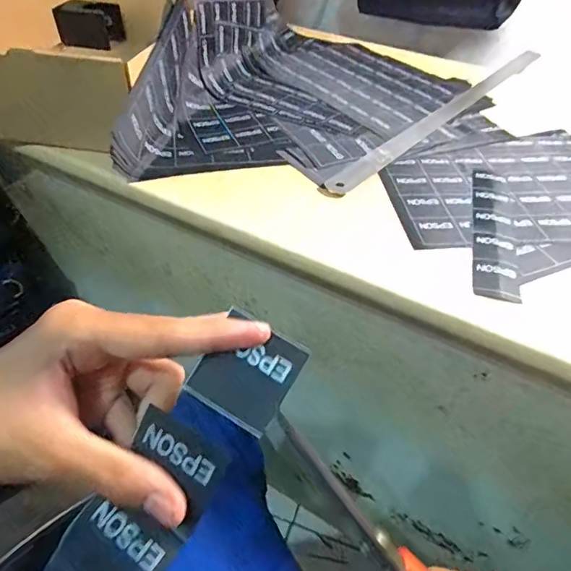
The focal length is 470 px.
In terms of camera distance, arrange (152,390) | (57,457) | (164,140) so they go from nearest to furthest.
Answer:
(57,457)
(152,390)
(164,140)

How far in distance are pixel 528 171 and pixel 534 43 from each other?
0.461m

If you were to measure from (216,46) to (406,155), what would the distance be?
0.310 meters

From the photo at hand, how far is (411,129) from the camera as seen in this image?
0.583 metres

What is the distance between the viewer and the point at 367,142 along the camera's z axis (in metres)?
0.554

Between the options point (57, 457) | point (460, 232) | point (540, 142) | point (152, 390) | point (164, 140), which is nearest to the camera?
point (57, 457)

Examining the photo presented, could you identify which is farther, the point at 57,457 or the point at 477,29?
the point at 477,29

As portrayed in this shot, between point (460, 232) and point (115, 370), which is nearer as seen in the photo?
point (115, 370)

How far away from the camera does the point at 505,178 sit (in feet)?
1.713

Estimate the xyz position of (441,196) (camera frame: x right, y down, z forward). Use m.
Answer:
(0.161, -0.091, 0.487)

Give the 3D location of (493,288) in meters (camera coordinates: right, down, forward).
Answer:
(0.171, 0.002, 0.390)

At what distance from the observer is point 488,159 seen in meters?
0.550

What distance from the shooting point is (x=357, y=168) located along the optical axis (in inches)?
20.16

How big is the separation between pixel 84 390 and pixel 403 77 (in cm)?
68.2

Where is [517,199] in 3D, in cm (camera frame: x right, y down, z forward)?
(24.0, -8.9, 48.9)

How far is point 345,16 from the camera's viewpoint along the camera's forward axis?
91.7 cm

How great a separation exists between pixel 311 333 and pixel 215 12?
1.457 feet

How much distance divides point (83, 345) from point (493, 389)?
35.7 cm

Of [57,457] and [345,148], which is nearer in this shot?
[57,457]

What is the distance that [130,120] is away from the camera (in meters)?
0.484

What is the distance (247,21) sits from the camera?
68.8cm

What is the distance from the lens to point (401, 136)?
567 mm

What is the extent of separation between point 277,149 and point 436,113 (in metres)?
0.238
